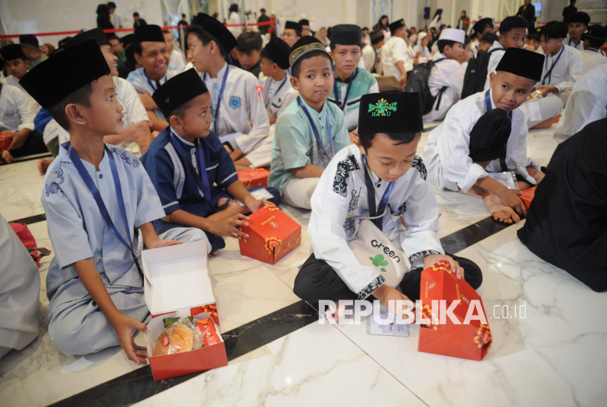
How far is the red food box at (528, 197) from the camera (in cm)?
222.7
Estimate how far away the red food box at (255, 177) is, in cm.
258.6
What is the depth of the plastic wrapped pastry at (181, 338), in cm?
127.5
